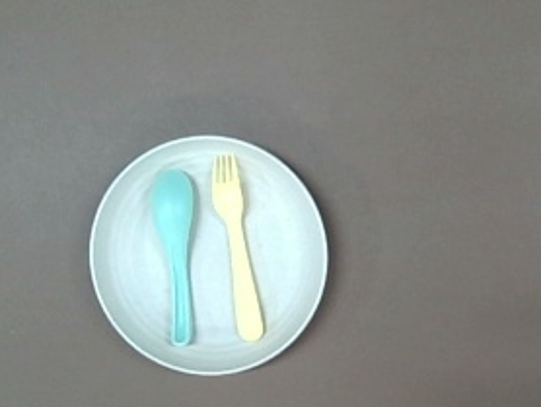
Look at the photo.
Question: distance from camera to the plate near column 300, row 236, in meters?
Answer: The depth is 0.643 meters.

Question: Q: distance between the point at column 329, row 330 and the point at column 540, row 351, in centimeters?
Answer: The distance is about 18.2 centimeters.

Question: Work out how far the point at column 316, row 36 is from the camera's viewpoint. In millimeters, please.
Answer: Its depth is about 650 millimeters.

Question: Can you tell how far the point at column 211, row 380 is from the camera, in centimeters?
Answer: 65.4 centimeters or so.

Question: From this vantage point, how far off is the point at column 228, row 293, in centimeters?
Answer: Its depth is about 65.2 centimeters.

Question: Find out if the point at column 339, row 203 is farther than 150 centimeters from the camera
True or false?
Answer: False

